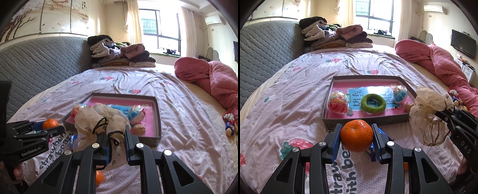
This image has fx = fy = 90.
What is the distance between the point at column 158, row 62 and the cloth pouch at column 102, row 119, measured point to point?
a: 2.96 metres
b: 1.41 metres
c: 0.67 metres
a
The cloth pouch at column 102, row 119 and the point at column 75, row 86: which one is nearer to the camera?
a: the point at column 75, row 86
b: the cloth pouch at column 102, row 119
b
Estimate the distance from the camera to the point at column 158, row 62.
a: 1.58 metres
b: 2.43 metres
b
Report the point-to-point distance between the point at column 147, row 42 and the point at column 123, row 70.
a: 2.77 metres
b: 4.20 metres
a
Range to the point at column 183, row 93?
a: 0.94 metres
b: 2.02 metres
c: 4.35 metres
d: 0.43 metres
d
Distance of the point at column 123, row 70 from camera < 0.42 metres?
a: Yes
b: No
b
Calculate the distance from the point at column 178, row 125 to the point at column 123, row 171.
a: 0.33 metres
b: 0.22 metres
b
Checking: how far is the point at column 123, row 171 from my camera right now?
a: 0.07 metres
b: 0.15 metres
b
